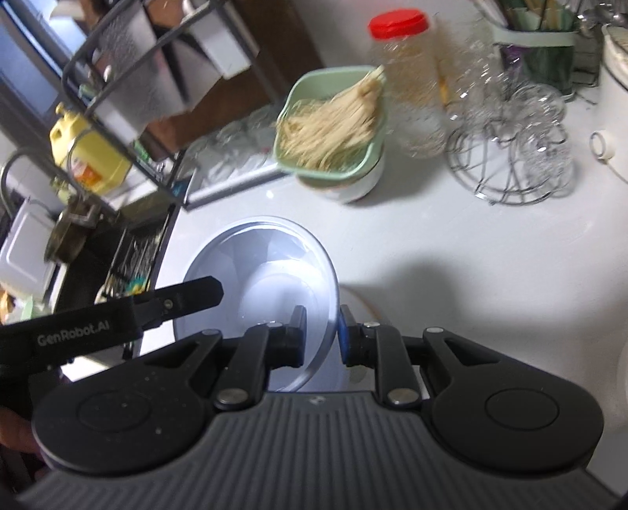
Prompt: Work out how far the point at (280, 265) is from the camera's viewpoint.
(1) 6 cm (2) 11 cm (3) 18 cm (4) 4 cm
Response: 3

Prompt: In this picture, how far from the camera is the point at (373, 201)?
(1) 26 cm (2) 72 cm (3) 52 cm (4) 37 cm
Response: 4

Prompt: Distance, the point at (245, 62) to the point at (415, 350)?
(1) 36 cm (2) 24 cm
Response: 1

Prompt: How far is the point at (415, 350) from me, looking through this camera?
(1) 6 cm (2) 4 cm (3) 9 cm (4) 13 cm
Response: 3

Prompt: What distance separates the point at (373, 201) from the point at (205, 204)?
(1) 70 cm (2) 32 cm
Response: 2

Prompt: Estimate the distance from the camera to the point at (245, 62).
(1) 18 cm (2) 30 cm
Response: 2

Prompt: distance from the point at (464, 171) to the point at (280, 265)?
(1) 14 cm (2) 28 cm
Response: 2

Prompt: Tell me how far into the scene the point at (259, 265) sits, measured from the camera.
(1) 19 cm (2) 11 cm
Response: 1

